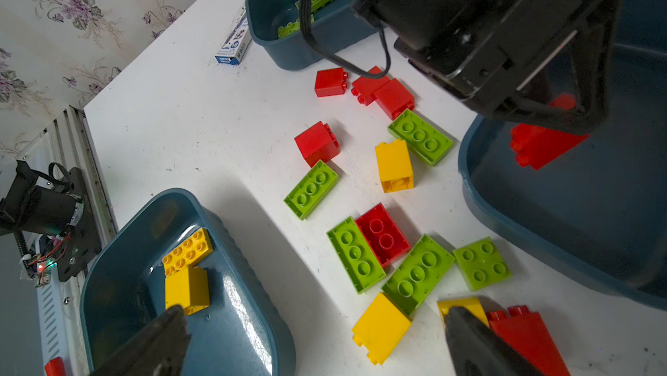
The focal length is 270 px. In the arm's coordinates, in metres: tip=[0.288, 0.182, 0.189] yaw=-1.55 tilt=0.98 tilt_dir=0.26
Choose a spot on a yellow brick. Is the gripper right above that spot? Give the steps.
Yellow brick: pixel (187, 294)
Where the gripper would land: (371, 314)
Offset right in the picture ≈ -0.191 m
Offset up in the picture ≈ 0.019 m
Picture right, in the arm's axes = (cos(yaw), sin(yaw)) = (cos(-1.55), sin(-1.55)) = (0.021, -1.000)
Picture up, in the arm's axes = (-sin(yaw), cos(yaw)) = (1.000, 0.021)
Move = offset right · picture right + offset up · picture up = -0.191 · (0.021, -1.000) + 0.019 · (1.000, 0.021) = (0.015, 0.191) m
Target = tip + move = (0.288, 0.182) + (0.015, 0.191) = (0.303, 0.373) m
Distance to move = √(0.015² + 0.191²) = 0.192 m
Lined up (within 0.02 m)? 0.192 ≥ 0.02, so no
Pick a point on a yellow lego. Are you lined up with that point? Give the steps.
Yellow lego: pixel (381, 327)
Where the gripper would land: (371, 314)
Offset right in the picture ≈ 0.008 m
Offset up in the picture ≈ -0.008 m
Picture right, in the arm's axes = (cos(yaw), sin(yaw)) = (cos(-1.55), sin(-1.55)) = (0.021, -1.000)
Picture up, in the arm's axes = (-sin(yaw), cos(yaw)) = (1.000, 0.021)
Move = offset right · picture right + offset up · picture up = 0.008 · (0.021, -1.000) + (-0.008) · (1.000, 0.021) = (-0.008, -0.008) m
Target = tip + move = (0.288, 0.182) + (-0.008, -0.008) = (0.280, 0.174) m
Distance to move = √((-0.008)² + (-0.008)²) = 0.011 m
Lined up (within 0.02 m)? 0.011 < 0.02, so yes
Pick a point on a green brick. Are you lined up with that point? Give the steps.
Green brick: pixel (426, 141)
Where the gripper would land: (371, 314)
Offset right in the picture ≈ 0.072 m
Offset up in the picture ≈ 0.154 m
Picture right, in the arm's axes = (cos(yaw), sin(yaw)) = (cos(-1.55), sin(-1.55)) = (0.021, -1.000)
Picture up, in the arm's axes = (-sin(yaw), cos(yaw)) = (1.000, 0.021)
Move = offset right · picture right + offset up · picture up = 0.072 · (0.021, -1.000) + 0.154 · (1.000, 0.021) = (0.156, -0.069) m
Target = tip + move = (0.288, 0.182) + (0.156, -0.069) = (0.444, 0.113) m
Distance to move = √(0.156² + (-0.069)²) = 0.171 m
Lined up (within 0.02 m)? 0.171 ≥ 0.02, so no
